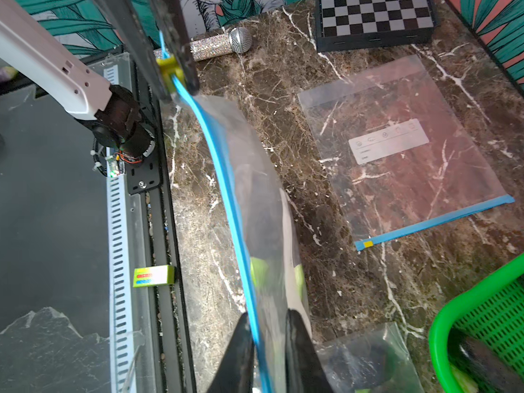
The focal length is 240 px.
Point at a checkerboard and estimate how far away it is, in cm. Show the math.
Location: (390, 10)
Edge pixels: (321, 17), (429, 7)
Size in the image = sqrt((429 - 321)^2 + (17 - 7)^2) = 108 px
Real size ≈ 22.3 cm
Distance = focal length * real size / size in the image = 240 * 22.3 / 108 = 49.6 cm
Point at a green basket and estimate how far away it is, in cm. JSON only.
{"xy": [495, 311], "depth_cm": 35.3}
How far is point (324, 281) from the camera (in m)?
0.40
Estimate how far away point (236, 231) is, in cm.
8.2
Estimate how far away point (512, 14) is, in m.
0.46
